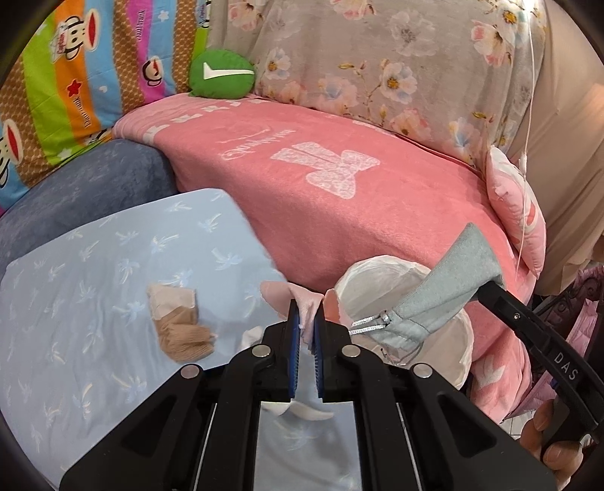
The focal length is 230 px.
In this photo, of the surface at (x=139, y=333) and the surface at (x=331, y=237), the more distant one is the surface at (x=331, y=237).
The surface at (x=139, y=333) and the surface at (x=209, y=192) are 0.319 m apart.
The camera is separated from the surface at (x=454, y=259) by 0.118 m.
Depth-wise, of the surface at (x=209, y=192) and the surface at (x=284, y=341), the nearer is the surface at (x=284, y=341).
